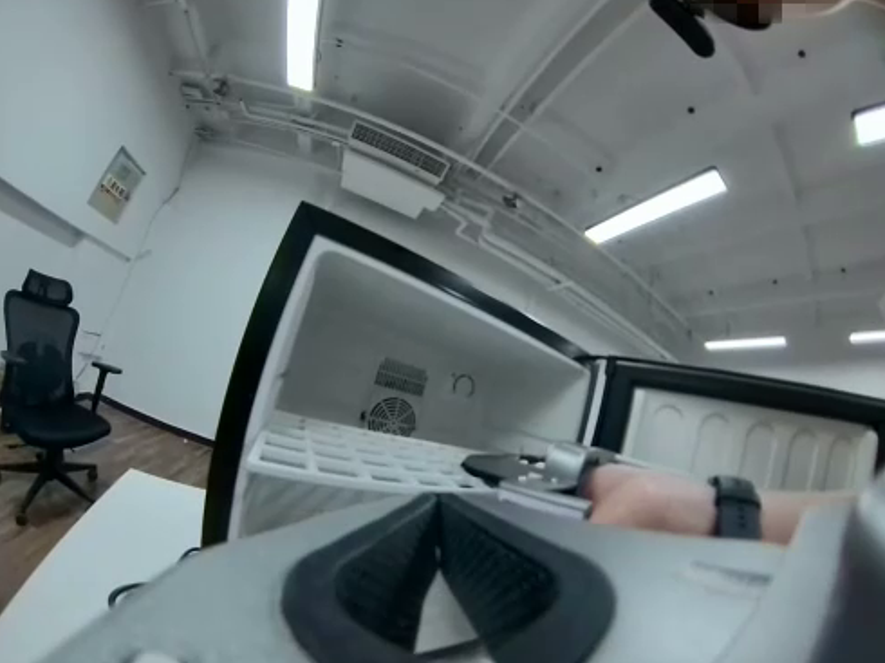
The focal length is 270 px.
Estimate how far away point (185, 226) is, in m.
2.09
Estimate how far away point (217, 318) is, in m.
2.24
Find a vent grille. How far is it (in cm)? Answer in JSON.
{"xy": [398, 376], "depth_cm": 43.7}
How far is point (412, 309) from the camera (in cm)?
28.3
